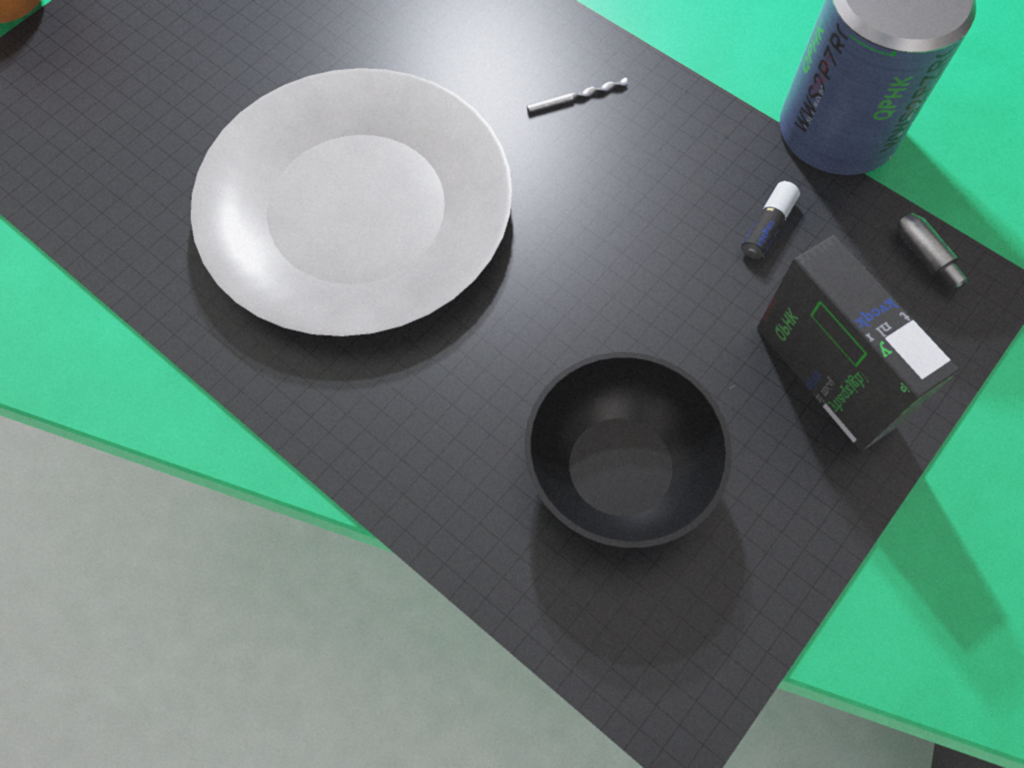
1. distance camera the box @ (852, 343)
433 millimetres
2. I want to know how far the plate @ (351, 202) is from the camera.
539 millimetres
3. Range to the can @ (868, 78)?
473 millimetres
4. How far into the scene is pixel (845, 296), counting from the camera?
430 millimetres
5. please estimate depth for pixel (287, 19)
603 millimetres
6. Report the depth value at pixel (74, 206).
544 millimetres
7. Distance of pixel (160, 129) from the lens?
566 millimetres
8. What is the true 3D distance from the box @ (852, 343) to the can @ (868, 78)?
149 millimetres
